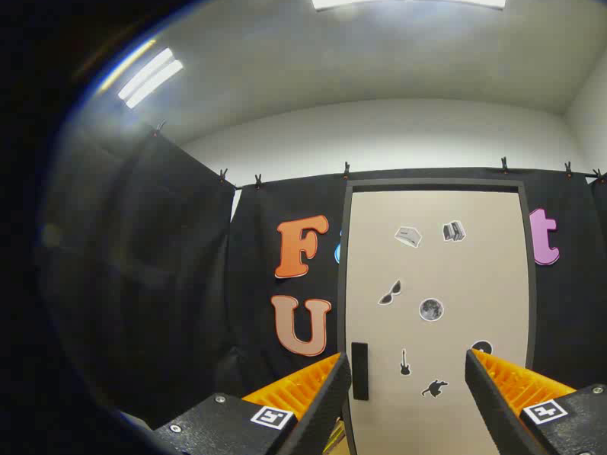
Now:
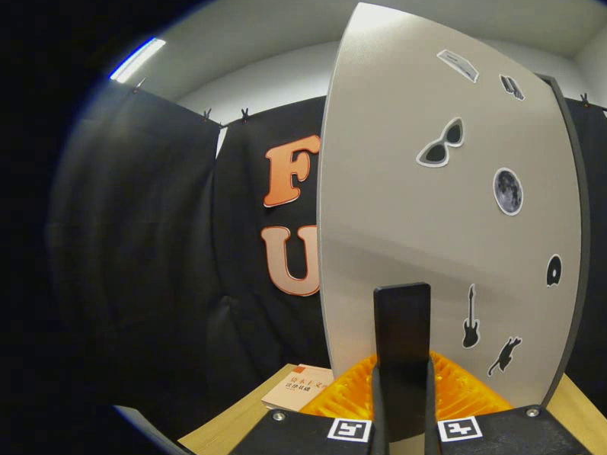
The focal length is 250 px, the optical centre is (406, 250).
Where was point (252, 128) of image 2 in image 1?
[265, 196]
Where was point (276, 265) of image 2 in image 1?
[283, 328]
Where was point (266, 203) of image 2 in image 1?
[277, 274]
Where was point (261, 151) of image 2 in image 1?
[273, 223]
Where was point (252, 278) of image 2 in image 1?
[260, 334]
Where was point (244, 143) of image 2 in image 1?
[256, 210]
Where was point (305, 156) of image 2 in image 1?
[313, 235]
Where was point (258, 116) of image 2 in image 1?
[271, 185]
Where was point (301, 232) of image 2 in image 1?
[308, 303]
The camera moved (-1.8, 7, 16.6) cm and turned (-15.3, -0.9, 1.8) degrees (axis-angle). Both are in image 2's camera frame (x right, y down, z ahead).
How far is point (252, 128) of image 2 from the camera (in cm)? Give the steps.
In image 1: (265, 196)
Lens distortion: too large to triangulate
Depth ≈ 90.0 cm
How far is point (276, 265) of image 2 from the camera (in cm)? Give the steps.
In image 1: (283, 328)
Lens distortion: too large to triangulate
Depth ≈ 84.8 cm
